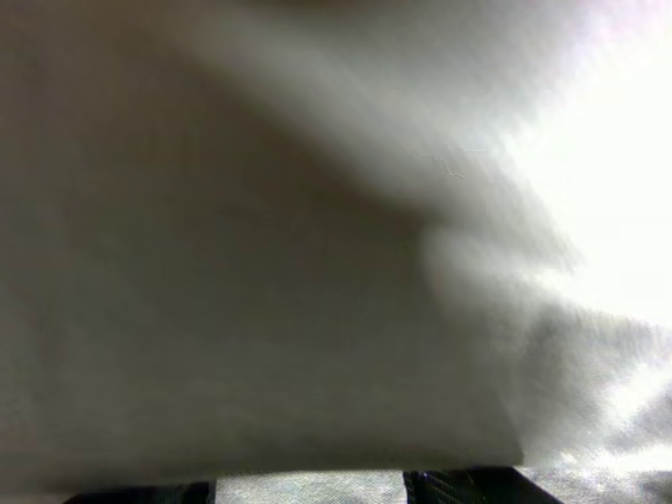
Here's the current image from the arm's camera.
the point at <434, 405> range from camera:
98 millimeters
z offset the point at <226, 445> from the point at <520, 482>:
30 millimeters
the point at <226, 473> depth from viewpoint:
91 millimeters
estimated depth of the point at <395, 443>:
97 millimeters
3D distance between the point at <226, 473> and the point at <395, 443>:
36 millimeters
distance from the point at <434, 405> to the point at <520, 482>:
39 millimeters
